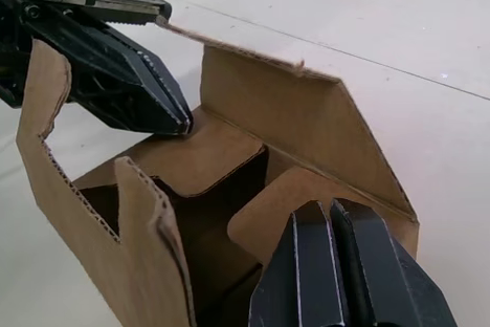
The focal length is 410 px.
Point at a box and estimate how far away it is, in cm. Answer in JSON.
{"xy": [275, 128], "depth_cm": 13.4}
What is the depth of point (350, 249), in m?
0.074
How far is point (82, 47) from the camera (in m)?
0.150
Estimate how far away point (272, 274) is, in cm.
7.1
